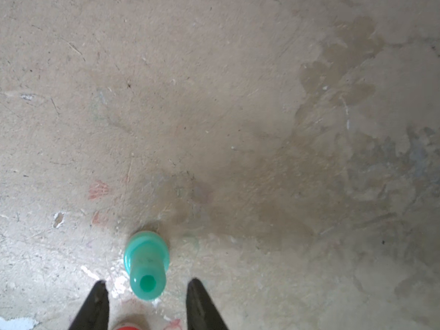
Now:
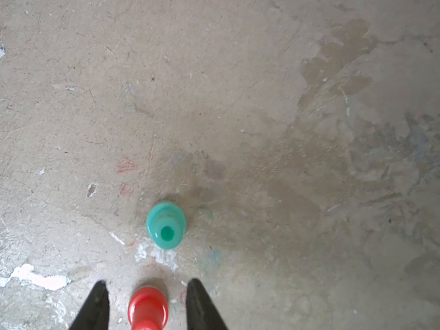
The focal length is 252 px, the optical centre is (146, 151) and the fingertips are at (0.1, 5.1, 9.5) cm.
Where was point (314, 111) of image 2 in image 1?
[312, 124]
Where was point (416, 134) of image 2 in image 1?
[416, 149]
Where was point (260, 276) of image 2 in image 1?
[249, 306]
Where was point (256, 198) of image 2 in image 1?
[246, 223]
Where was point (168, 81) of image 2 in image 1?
[147, 88]
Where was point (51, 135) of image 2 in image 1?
[6, 155]
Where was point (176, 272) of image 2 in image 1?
[158, 307]
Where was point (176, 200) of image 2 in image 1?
[157, 228]
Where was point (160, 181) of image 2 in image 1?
[138, 206]
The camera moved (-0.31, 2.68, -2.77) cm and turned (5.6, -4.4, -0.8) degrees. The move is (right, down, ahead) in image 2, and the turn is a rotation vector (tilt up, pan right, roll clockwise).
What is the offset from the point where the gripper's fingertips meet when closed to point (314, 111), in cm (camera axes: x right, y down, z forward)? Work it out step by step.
Same point in image 1: (312, 124)
Lens distortion: small
Corrected for the turn = (312, 124) rotated by (-5.6, 4.4, 0.8) degrees = (340, 150)
Disparity in y = 150 − 111 = 39 px
Pixels from centre = 150 − 151 = -1 px
Depth = (focal length × move down − pixels from centre × move ahead) / disparity = (252 × 2.68 − (-1) × (-2.77)) / 39 = (675.36 − 2.77) / 39 = 672.59 / 39 = 17.2 cm
Right of the camera ≈ 11.5 cm
Down from the camera ≈ -2.5 cm
Offset = (right, down, depth) − fingertips = (11.5, -2.5, 17.2) − (0.1, 5.1, 9.5) = (11.4, -7.6, 7.7) cm
Is that point where the fingertips would close? no
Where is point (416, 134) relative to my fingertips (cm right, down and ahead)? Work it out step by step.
Same point in image 1: (416, 149)
Lens distortion: small
Corrected for the turn = (416, 149) rotated by (-5.6, 4.4, 0.8) degrees = (463, 179)
Disparity in x = 463 − 416 = 47 px
Pixels from centre = 463 − 146 = 317 px
Depth = (focal length × move right − pixels from centre × move ahead) / disparity = (252 × (-0.31) − 317 × (-2.77)) / 47 = (-78.12 − (-878.09)) / 47 = 799.97 / 47 = 17.0 cm
Right of the camera ≈ 18.4 cm
Down from the camera ≈ -1.0 cm
Offset = (right, down, depth) − fingertips = (18.4, -1.0, 17.0) − (0.1, 5.1, 9.5) = (18.3, -6.1, 7.5) cm
Is that point where the fingertips would close? no
